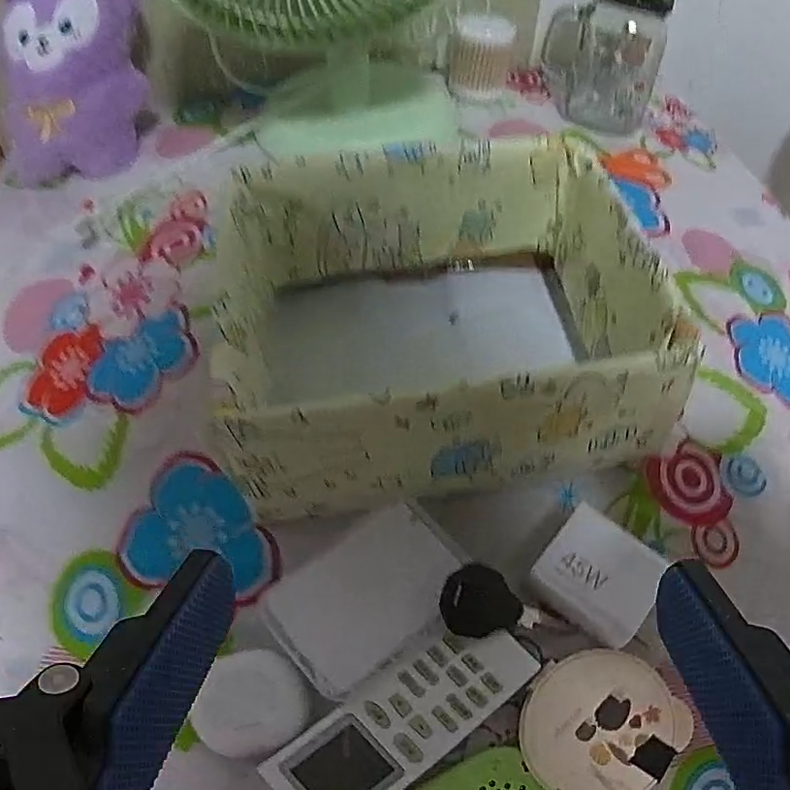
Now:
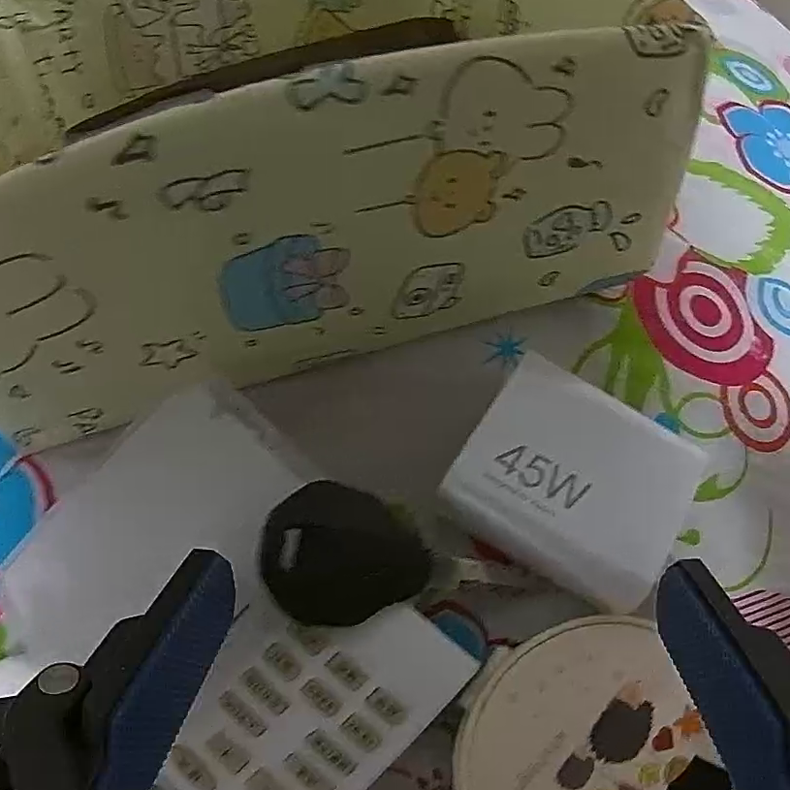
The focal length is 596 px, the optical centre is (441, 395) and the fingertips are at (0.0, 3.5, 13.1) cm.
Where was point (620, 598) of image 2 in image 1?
[617, 640]
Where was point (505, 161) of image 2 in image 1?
[587, 412]
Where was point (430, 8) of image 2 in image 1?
[538, 243]
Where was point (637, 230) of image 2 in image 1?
[651, 438]
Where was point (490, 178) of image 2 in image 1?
[579, 419]
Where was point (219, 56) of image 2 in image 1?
[392, 260]
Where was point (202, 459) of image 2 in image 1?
[405, 545]
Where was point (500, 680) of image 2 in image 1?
[549, 678]
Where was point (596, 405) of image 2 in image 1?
[616, 534]
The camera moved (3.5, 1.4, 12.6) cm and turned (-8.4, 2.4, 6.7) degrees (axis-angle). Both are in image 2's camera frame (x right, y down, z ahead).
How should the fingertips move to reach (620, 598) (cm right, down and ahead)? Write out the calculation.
Match in image 1: (617, 640)
Lens distortion: too large to triangulate
Depth ≈ 13.1 cm
Right of the camera ≈ 4.3 cm
Down from the camera ≈ 4.8 cm
From the fingertips = (right, down, depth) - fingertips = (4.3, 4.8, 13.1) - (0.0, 3.5, 13.1) = (4.3, 1.3, 0.0) cm
Is that point where the fingertips would close? maybe
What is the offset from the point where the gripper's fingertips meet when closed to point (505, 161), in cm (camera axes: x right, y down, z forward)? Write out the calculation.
Match in image 1: (587, 412)
Lens distortion: too large to triangulate
Depth ≈ 11.6 cm
Right of the camera ≈ 1.3 cm
Down from the camera ≈ -4.8 cm
From the fingertips = (right, down, depth) - fingertips = (1.3, -4.8, 11.6) - (0.0, 3.5, 13.1) = (1.3, -8.3, -1.5) cm
Is that point where the fingertips would close? no
